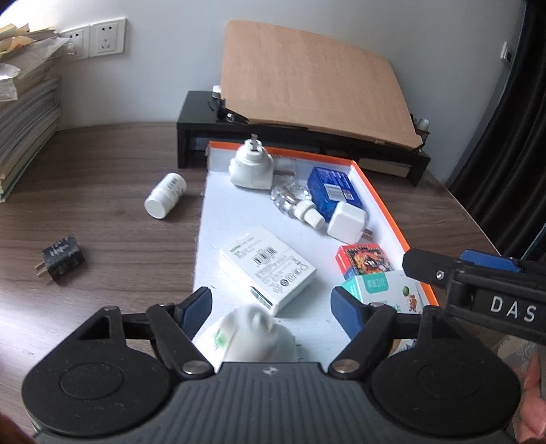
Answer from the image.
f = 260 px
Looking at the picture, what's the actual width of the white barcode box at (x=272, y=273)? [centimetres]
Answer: 7.8 cm.
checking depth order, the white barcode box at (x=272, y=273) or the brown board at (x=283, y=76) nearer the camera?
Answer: The white barcode box.
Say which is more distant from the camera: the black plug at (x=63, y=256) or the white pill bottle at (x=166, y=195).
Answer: The white pill bottle.
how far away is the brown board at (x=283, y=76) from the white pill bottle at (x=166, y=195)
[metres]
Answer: 0.277 m.
